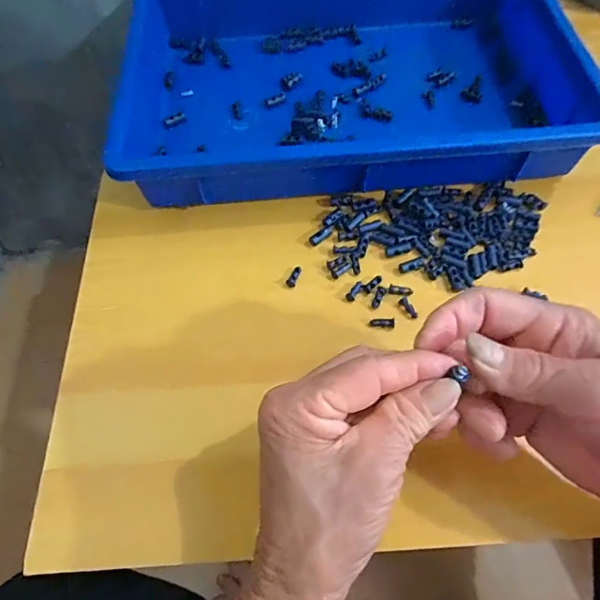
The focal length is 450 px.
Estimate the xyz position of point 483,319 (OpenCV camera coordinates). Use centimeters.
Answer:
(8.8, 0.9, 21.7)

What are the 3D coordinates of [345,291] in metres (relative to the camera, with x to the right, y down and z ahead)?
(0.033, -0.006, 0.324)

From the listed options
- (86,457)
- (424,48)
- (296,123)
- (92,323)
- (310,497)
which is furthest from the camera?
(424,48)

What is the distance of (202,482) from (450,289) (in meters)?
0.208

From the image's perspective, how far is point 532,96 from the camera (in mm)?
394

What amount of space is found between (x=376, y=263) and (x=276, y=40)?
0.275 metres

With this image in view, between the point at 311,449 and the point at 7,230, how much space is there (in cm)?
100.4

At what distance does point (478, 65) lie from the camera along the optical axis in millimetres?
426

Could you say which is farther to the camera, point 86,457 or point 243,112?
point 243,112

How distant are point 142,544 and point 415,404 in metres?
0.174

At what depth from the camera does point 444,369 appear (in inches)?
7.91

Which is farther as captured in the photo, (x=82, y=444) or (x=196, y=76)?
(x=196, y=76)

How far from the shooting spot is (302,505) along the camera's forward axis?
0.584 feet

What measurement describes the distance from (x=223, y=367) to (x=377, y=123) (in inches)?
9.77

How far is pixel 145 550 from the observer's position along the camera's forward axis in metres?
0.250

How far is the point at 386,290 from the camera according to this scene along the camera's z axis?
1.052 feet

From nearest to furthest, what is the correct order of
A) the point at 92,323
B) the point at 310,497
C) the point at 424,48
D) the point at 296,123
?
the point at 310,497
the point at 92,323
the point at 296,123
the point at 424,48

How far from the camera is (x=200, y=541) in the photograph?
25.4 cm

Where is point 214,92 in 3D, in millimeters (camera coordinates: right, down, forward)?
(-81, -195, 422)

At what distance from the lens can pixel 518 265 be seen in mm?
325

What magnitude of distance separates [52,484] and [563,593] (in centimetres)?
70.4

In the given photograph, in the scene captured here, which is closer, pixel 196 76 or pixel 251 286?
pixel 251 286

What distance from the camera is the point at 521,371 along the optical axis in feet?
0.634
